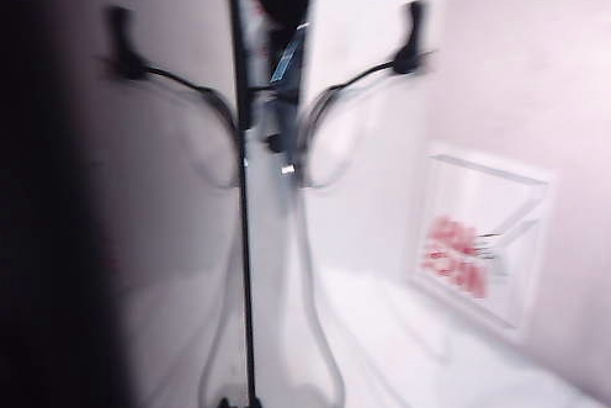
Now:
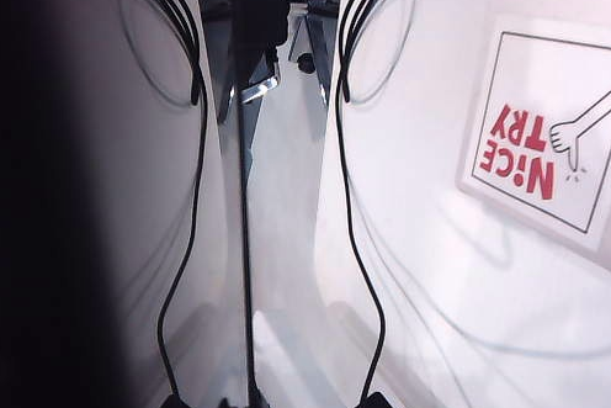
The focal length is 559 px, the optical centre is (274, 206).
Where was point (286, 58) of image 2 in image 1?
[257, 139]
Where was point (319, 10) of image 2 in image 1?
[285, 97]
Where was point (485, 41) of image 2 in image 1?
[424, 159]
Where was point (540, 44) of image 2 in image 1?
[468, 169]
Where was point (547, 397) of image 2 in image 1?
out of view
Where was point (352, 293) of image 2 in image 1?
[320, 377]
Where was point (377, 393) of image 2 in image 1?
out of view
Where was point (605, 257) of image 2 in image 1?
[530, 349]
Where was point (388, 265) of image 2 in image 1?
[350, 350]
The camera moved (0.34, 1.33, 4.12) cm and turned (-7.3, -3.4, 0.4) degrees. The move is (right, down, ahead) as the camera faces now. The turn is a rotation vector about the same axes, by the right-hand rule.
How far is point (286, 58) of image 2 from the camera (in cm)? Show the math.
In image 1: (257, 139)
Lens distortion: small
Without the rotation = (257, 139) rotated by (7.3, 3.4, -0.4) degrees = (289, 65)
Disparity in y = 65 − 58 = 7 px, too small to triangulate
Depth by eye ≈ 244.1 cm
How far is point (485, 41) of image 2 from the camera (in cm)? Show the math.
In image 1: (424, 159)
Lens distortion: small
Without the rotation = (424, 159) rotated by (7.3, 3.4, -0.4) degrees = (463, 83)
Disparity in y = 83 − 41 = 42 px
Pixels from centre = 83 − 206 = -123 px
Depth = (focal length × move down − pixels from centre × move ahead) ÷ disparity = (559 × 1.33 − (-123) × 4.12) ÷ 42 = (743.47 − (-506.76)) ÷ 42 = 1250.23 ÷ 42 = 29.8 cm
